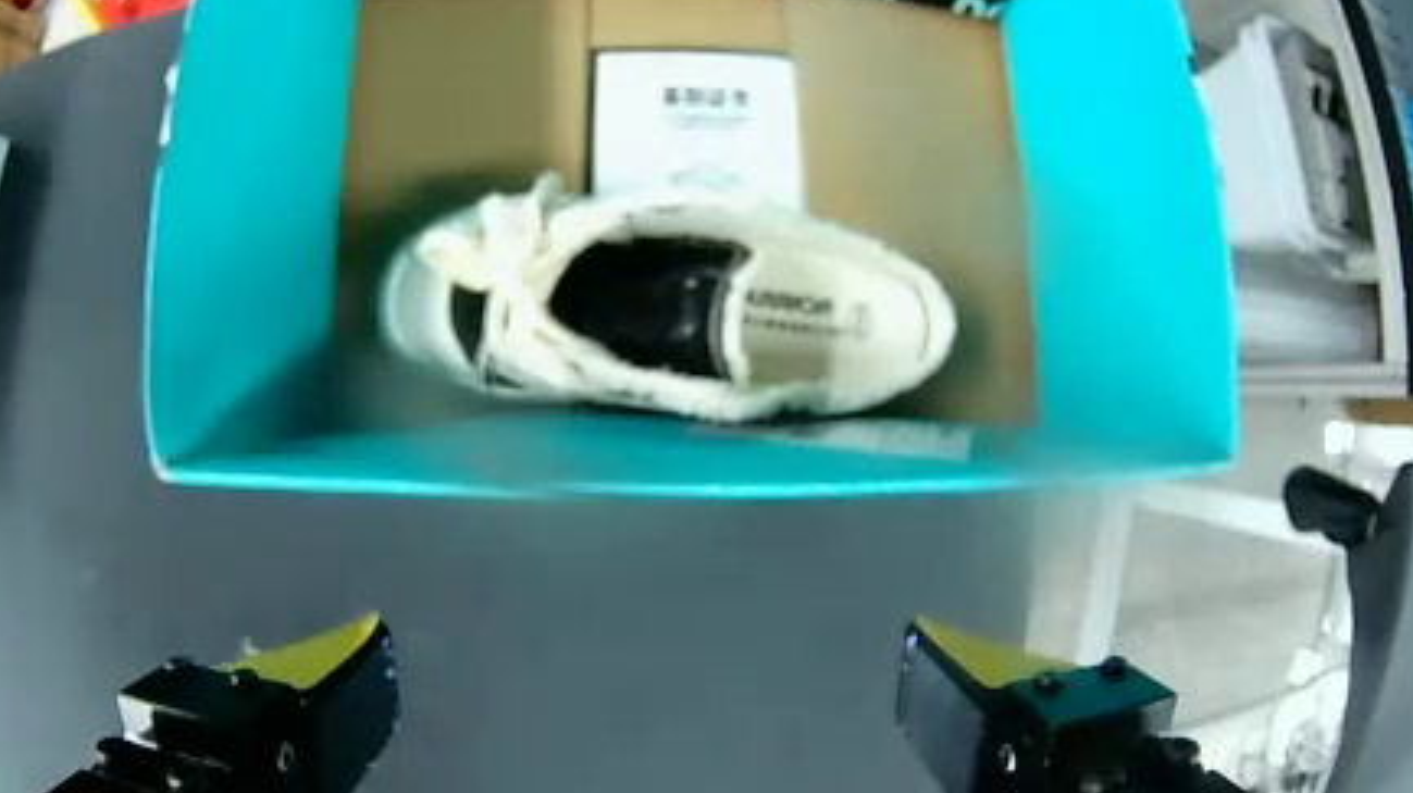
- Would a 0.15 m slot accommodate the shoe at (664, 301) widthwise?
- yep
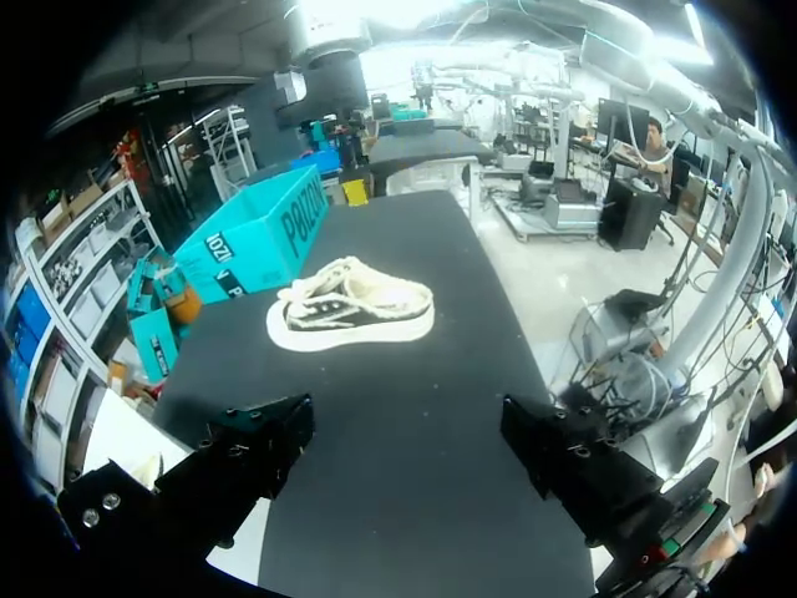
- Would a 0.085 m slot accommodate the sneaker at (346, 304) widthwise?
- nope
